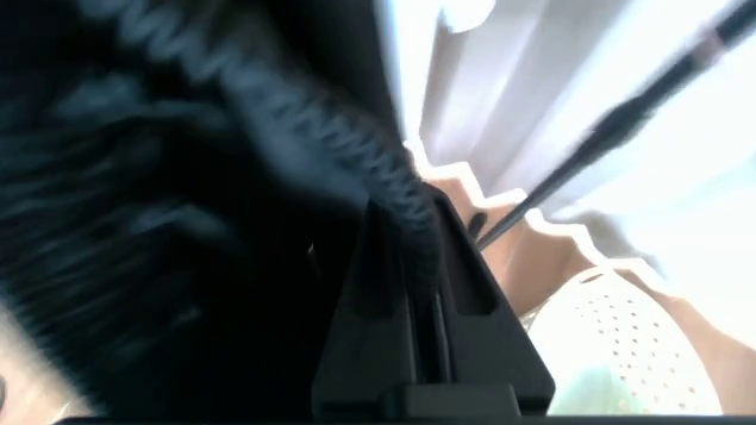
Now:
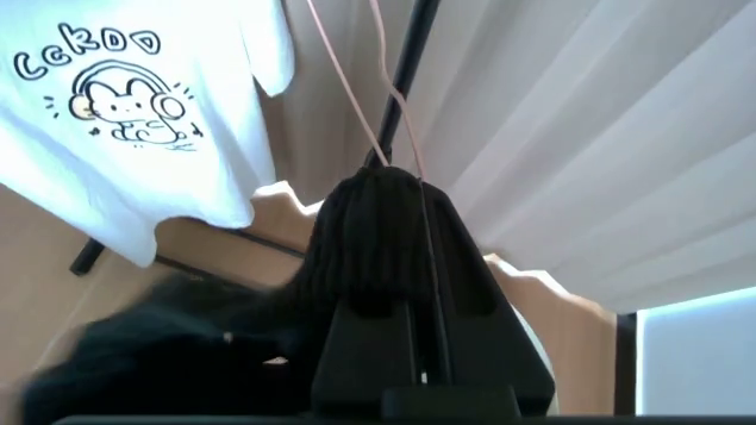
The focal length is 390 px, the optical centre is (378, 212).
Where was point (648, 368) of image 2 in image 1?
out of view
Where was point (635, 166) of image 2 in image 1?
out of view
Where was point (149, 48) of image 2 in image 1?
out of view
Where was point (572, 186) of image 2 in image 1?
out of view
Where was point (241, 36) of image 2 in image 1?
out of view
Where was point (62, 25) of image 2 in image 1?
out of view
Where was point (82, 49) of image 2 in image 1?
out of view
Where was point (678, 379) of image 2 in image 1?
out of view
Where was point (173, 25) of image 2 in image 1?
out of view
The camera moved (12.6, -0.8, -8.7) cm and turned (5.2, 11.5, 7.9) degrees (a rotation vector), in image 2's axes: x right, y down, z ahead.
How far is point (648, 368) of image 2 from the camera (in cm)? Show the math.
Same point in image 1: out of view, so can't triangulate
Depth ≈ 115.6 cm
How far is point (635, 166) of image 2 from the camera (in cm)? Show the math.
Same point in image 1: out of view, so can't triangulate
Depth ≈ 77.8 cm
